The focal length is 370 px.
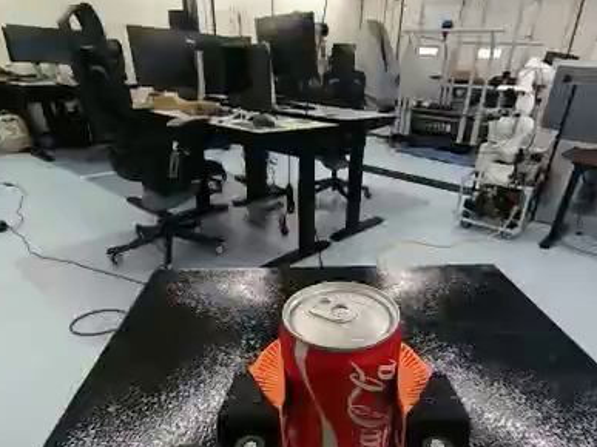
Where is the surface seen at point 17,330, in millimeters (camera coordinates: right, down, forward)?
(-1205, 469, 1658)

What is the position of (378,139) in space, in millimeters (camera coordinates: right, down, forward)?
(1350, -1358, 6415)

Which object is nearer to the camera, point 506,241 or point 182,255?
point 182,255

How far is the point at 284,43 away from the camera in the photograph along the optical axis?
7.099 ft

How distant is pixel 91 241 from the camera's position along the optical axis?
101.23 inches

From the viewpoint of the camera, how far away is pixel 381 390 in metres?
0.156

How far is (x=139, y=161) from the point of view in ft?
6.478

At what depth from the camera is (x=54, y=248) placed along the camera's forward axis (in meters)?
2.453

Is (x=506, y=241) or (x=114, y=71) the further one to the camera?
(x=506, y=241)

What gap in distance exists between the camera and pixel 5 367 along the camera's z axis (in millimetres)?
1436

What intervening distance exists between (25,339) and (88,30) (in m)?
1.284

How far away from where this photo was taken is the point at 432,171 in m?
4.588

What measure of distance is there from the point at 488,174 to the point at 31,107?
200.32 inches

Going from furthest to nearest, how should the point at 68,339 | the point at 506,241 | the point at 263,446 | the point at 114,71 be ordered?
the point at 506,241
the point at 114,71
the point at 68,339
the point at 263,446

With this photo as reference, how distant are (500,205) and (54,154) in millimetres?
4981

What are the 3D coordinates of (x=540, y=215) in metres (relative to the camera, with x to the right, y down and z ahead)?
(2.059, -0.084, 3.001)

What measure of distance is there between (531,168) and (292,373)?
3.095 m

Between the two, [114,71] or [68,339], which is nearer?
[68,339]

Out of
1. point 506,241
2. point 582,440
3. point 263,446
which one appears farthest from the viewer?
point 506,241

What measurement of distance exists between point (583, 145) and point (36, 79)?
213.52 inches

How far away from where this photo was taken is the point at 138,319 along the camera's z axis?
0.396 metres

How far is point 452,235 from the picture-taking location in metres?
2.782

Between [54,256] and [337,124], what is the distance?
5.953ft
